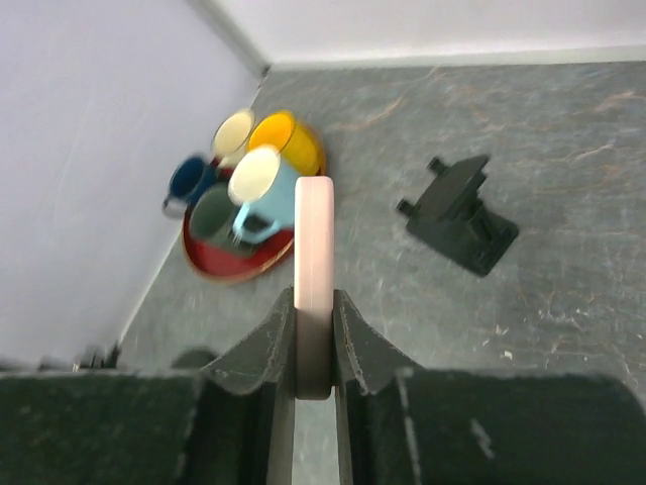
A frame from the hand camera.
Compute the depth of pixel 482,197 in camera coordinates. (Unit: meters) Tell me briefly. Roughly 0.456 m.
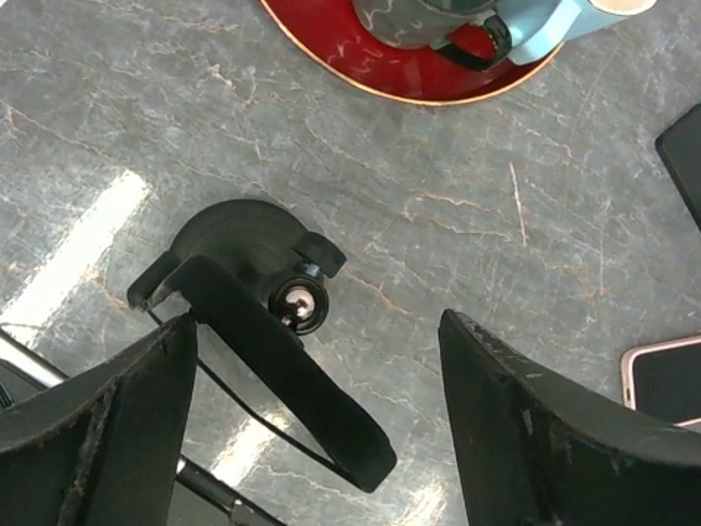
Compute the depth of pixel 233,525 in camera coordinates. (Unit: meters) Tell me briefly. Roughly 0.415 m.
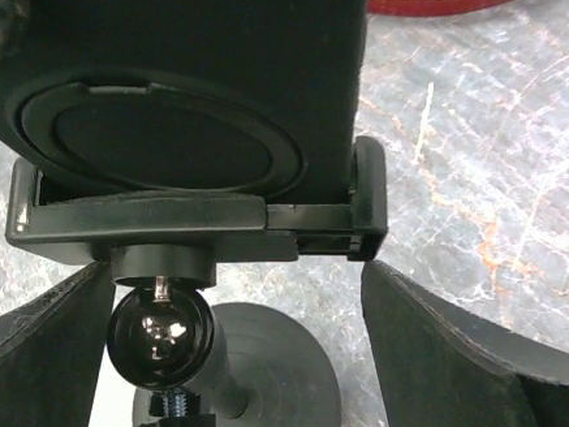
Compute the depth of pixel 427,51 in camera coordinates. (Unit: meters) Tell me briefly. Roughly 0.384 m.
